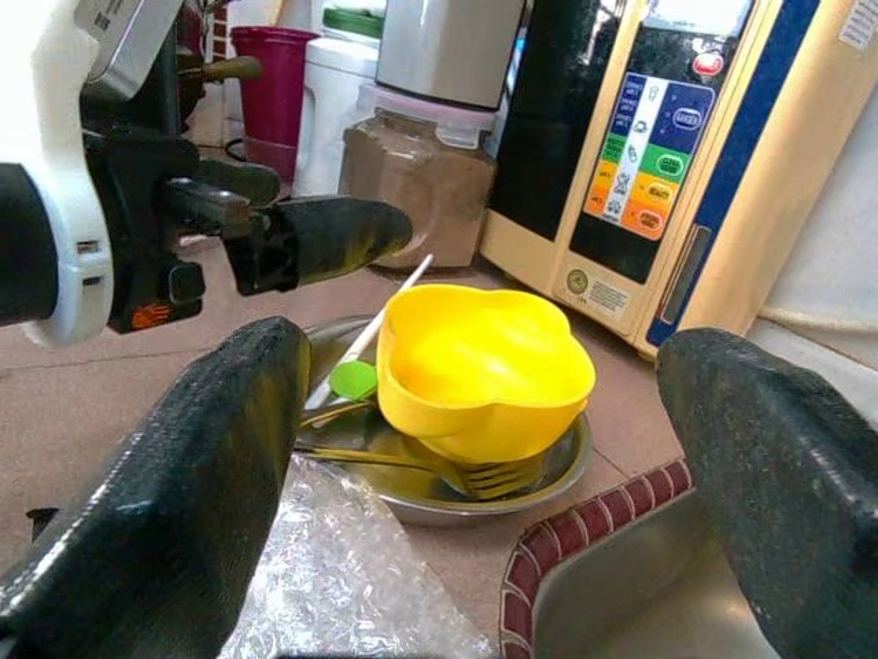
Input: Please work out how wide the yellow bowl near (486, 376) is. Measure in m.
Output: 0.098 metres wide.
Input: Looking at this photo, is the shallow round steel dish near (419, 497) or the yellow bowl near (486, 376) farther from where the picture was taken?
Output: That would be the yellow bowl.
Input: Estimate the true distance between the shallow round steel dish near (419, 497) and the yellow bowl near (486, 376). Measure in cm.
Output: Estimated: 9.5 centimetres.
